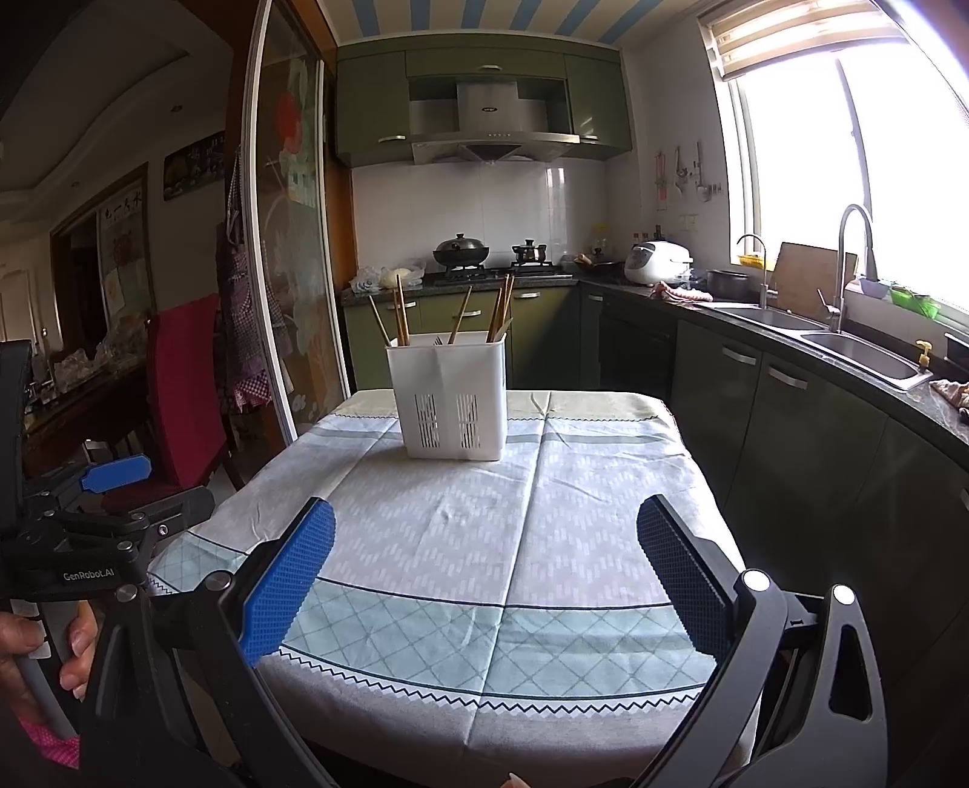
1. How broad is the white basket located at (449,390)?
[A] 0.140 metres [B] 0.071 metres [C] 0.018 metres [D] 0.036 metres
[A]
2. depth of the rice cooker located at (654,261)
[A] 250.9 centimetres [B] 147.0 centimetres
[B]
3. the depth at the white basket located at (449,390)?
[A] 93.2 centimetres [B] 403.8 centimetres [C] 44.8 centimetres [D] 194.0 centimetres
[C]
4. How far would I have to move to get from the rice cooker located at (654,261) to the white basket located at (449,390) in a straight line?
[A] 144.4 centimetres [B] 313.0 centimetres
[A]
